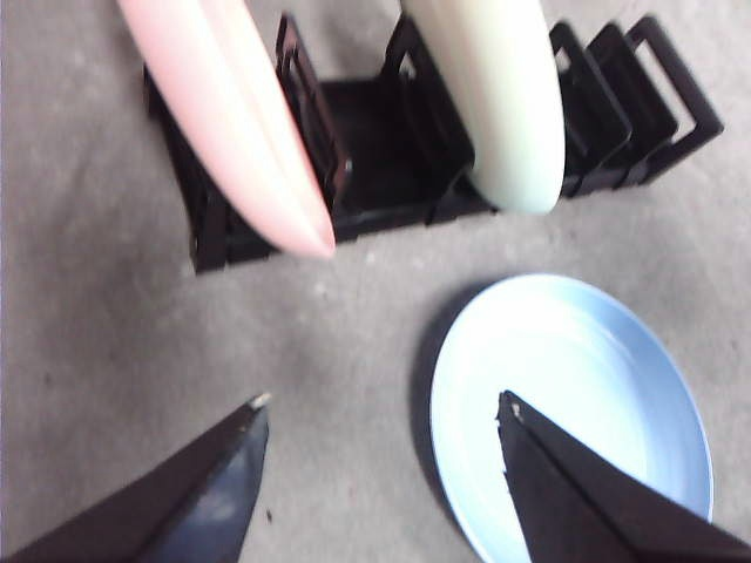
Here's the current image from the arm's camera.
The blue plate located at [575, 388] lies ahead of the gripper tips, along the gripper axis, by 216 millimetres.
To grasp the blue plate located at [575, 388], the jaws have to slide right.
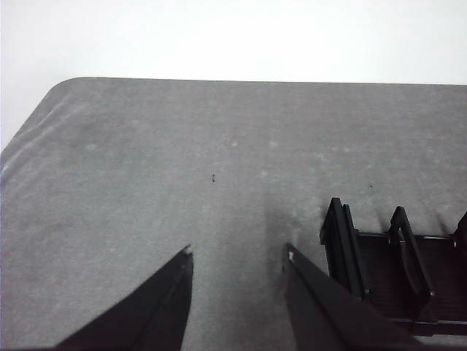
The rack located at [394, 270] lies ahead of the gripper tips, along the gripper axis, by 228 millimetres.
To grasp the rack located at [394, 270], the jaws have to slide right.
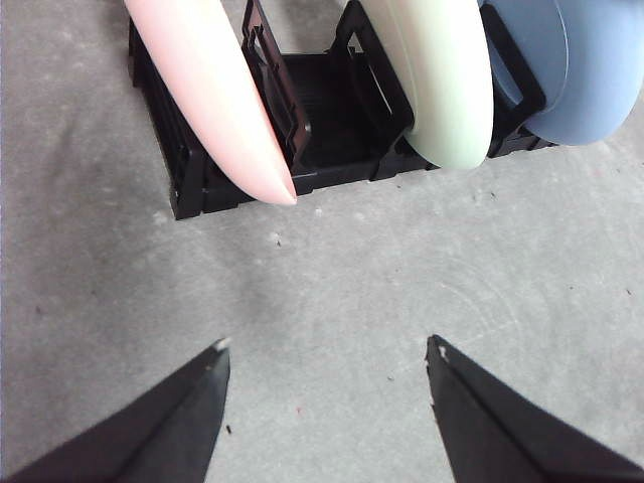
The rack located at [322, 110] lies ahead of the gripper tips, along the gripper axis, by 284 millimetres.
